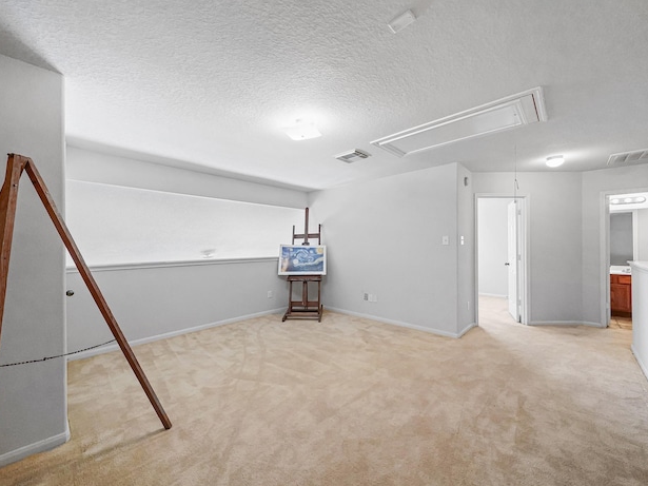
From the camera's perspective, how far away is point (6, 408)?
1608mm

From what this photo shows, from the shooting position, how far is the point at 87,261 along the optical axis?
342 cm

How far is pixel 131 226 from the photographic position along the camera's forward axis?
3.80 metres

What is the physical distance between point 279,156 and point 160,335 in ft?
9.25

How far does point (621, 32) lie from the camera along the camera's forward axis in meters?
1.40

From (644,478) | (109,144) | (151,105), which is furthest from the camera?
(109,144)

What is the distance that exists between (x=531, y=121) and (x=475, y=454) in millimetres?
2616

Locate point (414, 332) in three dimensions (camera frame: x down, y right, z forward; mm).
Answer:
(1256, 1274, 3919)

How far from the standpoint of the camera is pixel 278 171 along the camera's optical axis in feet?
13.7

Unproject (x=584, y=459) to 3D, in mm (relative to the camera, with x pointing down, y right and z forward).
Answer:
(1249, 1507, 1607)

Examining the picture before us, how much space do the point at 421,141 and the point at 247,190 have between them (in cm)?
297

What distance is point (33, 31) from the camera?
4.77 ft

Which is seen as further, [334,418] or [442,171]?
[442,171]

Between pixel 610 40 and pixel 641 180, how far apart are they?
3.55 meters

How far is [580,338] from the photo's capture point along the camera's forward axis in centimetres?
359

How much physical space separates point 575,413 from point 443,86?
2.55 metres

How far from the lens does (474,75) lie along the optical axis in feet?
5.83

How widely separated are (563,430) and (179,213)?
4.77 meters

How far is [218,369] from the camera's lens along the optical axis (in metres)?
2.82

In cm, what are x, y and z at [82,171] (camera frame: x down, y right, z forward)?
(-83, -277, 324)

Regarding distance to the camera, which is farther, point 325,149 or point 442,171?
point 442,171

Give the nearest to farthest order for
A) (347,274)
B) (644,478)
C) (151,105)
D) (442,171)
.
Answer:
(644,478)
(151,105)
(442,171)
(347,274)

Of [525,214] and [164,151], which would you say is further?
[525,214]
